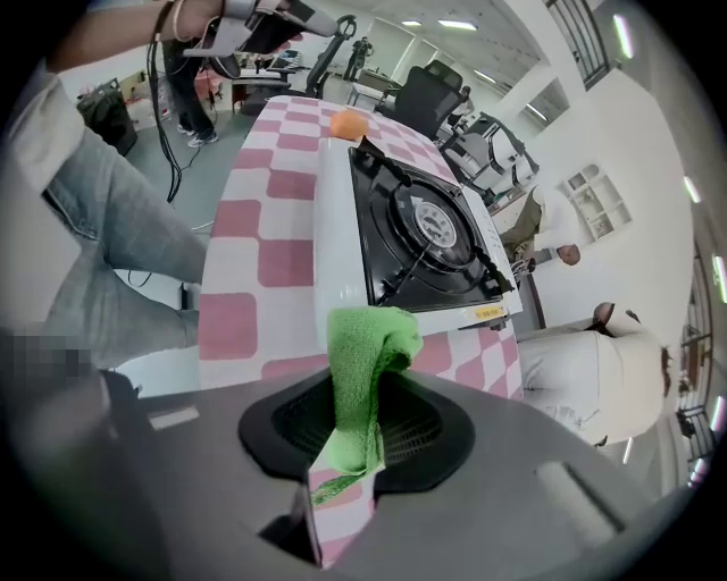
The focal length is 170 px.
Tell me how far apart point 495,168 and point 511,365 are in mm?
2509

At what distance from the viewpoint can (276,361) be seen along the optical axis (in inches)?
6.22

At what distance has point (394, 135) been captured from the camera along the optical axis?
42.5 centimetres

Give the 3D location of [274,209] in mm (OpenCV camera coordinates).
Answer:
(-123, -104, 212)

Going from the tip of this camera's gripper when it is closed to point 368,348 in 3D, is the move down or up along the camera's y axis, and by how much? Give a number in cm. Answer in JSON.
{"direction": "up", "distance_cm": 2.5}

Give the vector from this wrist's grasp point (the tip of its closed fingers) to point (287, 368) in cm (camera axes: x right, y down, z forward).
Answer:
(-7.1, 3.5, 5.3)

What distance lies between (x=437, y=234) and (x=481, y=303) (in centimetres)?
10.1

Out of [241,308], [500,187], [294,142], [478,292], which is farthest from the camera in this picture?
[500,187]

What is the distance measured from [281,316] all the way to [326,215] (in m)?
0.116

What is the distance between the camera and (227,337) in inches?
5.75

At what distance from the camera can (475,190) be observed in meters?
1.966

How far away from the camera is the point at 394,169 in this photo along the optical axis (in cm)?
17.7

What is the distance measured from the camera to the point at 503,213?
79.76 inches

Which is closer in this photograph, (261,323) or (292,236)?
(261,323)

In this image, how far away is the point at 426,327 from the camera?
0.467 feet

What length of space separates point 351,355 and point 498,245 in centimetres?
31.7

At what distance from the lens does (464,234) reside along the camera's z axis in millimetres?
216

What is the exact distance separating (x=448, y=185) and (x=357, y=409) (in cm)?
32.4

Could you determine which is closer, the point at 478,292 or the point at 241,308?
the point at 241,308

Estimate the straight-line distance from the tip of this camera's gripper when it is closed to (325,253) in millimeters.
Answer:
85

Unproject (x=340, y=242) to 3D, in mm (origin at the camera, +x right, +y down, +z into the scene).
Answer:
(-19, -35, 139)

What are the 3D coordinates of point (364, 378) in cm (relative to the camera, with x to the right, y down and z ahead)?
(0.1, 4.3, 7.2)

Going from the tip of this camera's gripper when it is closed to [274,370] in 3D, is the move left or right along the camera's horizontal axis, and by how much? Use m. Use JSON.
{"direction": "left", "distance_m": 0.084}

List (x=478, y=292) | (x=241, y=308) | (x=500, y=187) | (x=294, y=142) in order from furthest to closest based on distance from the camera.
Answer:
(x=500, y=187), (x=294, y=142), (x=478, y=292), (x=241, y=308)

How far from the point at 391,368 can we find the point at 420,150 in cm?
62.6

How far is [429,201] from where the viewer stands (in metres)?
0.208

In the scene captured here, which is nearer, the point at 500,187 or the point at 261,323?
the point at 261,323
